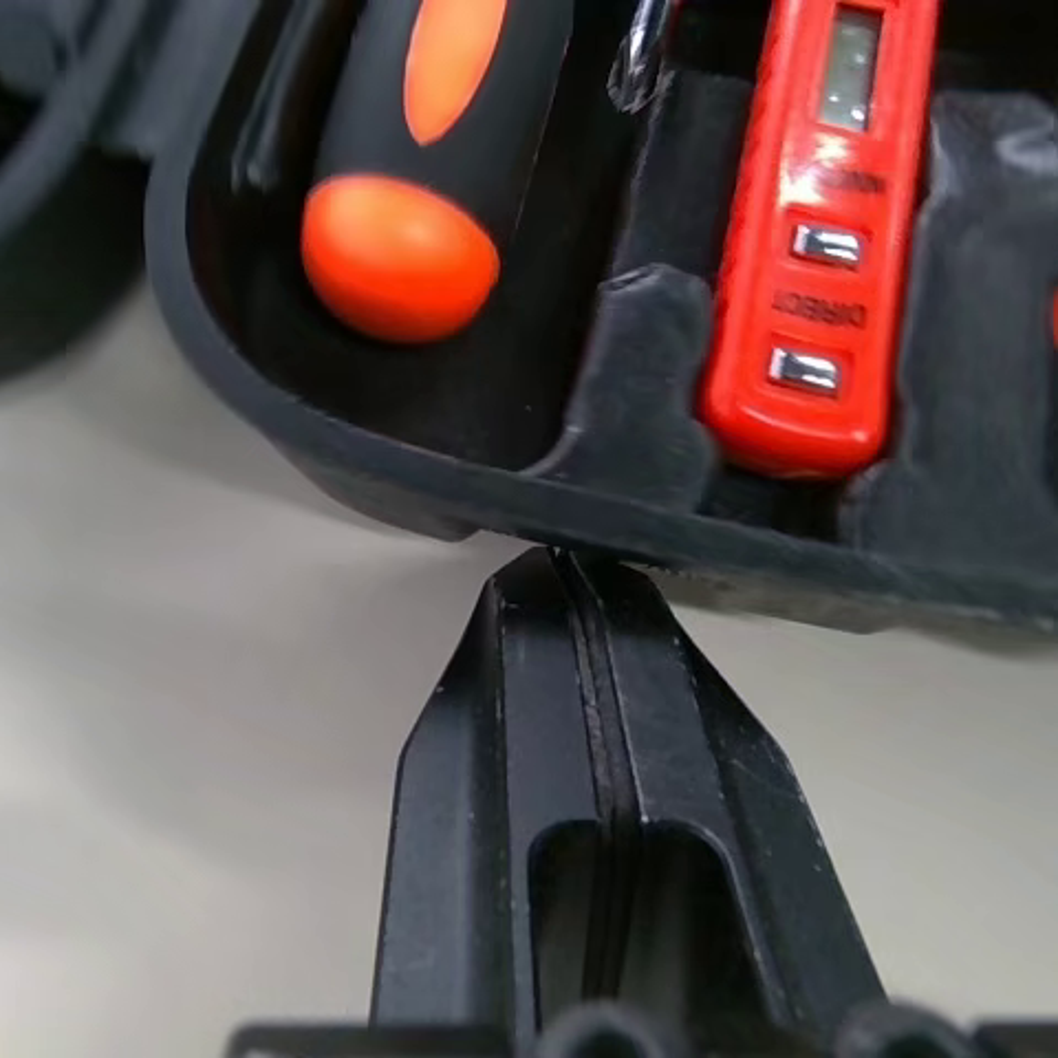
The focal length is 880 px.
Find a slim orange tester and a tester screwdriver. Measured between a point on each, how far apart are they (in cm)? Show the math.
Slim orange tester: at (794, 402), depth ≈ 9.0 cm
Tester screwdriver: at (441, 100), depth ≈ 9.7 cm
Gap in the image plane ≈ 5.1 cm
Depth gap = 9.7 − 9.0 = 0.7 cm
Total distance = √(gap in the image plane² + depth gap²) = √(5.1² + 0.7²) = 5.1 cm
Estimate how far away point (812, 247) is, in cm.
9.6
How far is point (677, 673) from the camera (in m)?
0.071
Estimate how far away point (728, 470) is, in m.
0.097
